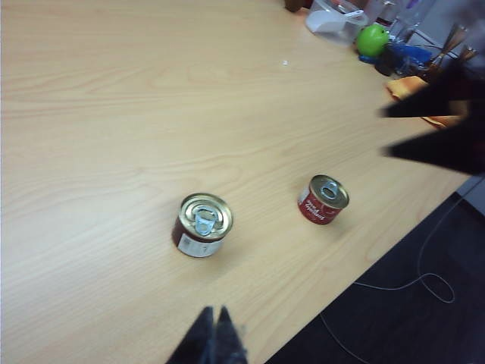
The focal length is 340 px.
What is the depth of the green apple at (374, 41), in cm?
89.9
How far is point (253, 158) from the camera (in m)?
0.487
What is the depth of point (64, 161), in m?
0.366
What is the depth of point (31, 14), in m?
0.525
